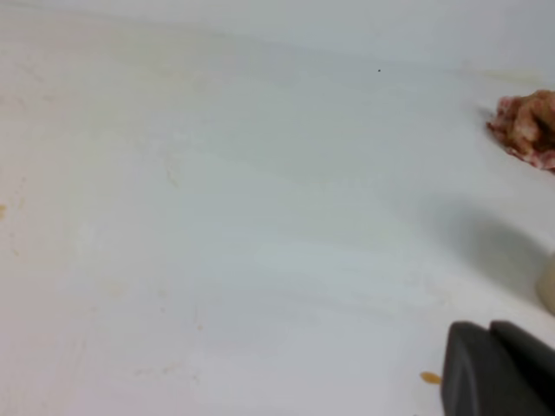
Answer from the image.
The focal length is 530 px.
Of the point at (121, 159) and the point at (358, 30), the more remote from the camera is the point at (358, 30).
Relative to the camera, the point at (302, 324) sits at a depth of 12.7 in.
In this image, the depth of the point at (510, 103) is roughly 21.5 in.
How much farther the point at (146, 129) is than the point at (314, 325) from the camera: 4.6 in.
From the viewpoint of this photo, the point at (414, 144) is 20.5 in away.
